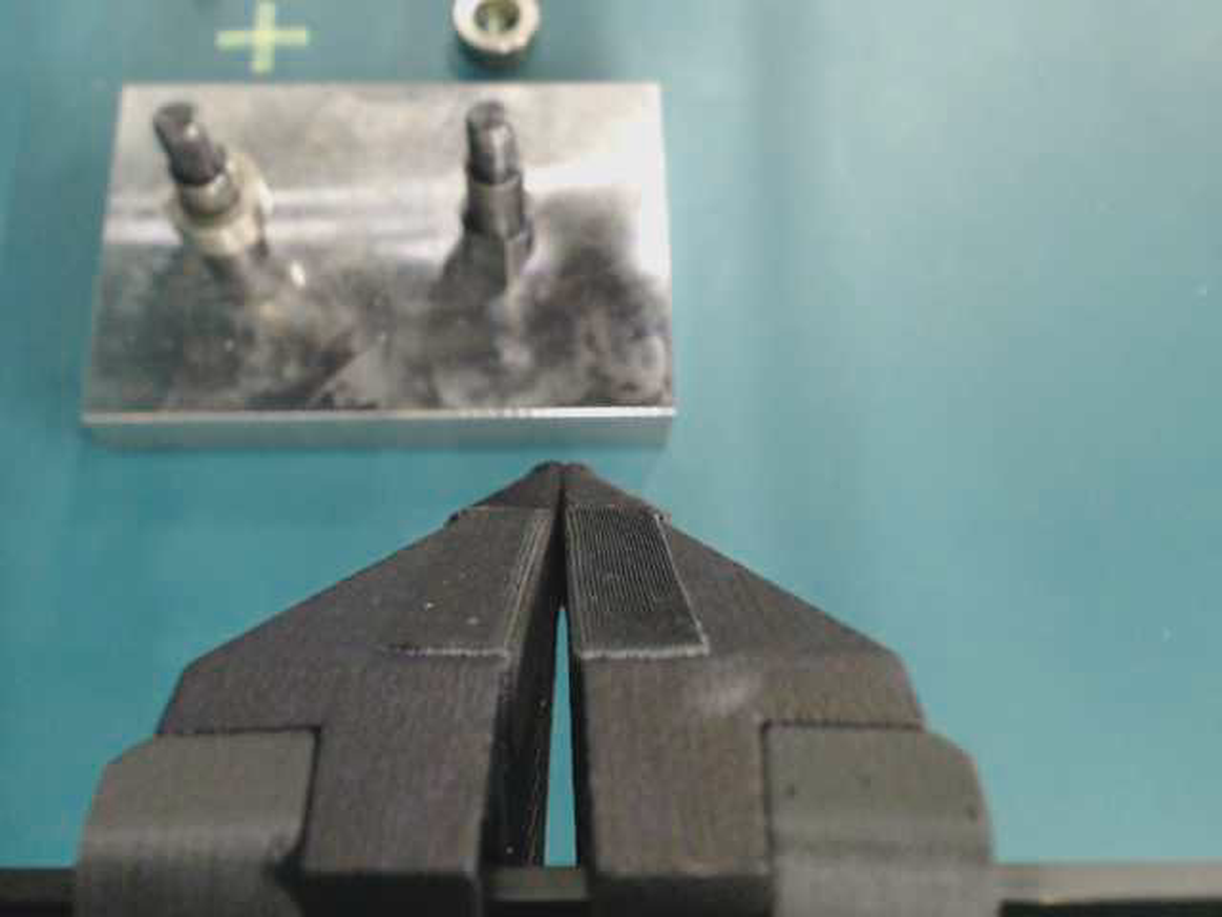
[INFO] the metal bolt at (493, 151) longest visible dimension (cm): 2
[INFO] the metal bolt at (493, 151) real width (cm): 1
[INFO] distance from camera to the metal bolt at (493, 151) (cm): 27
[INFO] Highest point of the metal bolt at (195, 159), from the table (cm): 7
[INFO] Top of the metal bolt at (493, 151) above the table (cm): 7
